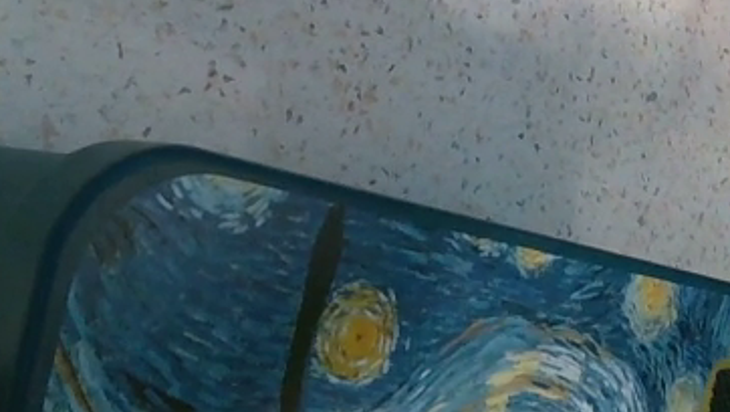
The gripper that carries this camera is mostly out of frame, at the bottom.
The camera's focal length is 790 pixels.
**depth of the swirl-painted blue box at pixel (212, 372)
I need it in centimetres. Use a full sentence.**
Relative to the camera, the swirl-painted blue box sits at a depth of 8.3 cm.

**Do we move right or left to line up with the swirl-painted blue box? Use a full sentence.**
Aligning the TCP with the swirl-painted blue box requires a shift to the left.

